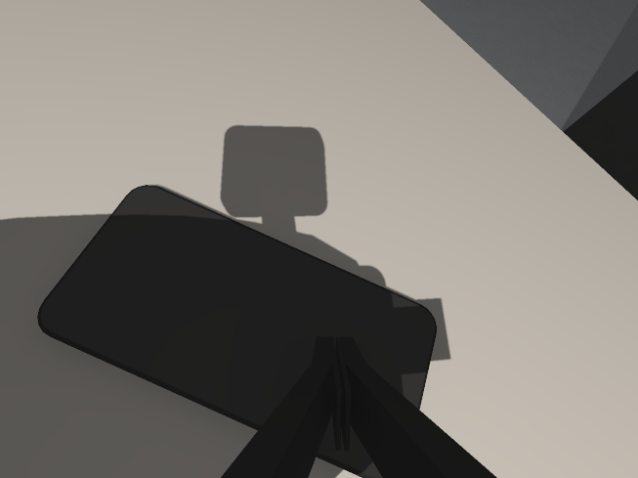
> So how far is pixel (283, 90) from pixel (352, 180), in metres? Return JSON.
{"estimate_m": 0.074}
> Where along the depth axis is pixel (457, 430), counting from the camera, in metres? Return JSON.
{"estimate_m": 0.157}
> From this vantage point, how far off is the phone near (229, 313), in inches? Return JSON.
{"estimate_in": 5.8}
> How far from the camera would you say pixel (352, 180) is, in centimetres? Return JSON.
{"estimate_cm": 20.1}
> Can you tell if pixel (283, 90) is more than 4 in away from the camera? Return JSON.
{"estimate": true}
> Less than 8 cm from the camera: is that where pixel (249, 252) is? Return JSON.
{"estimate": false}
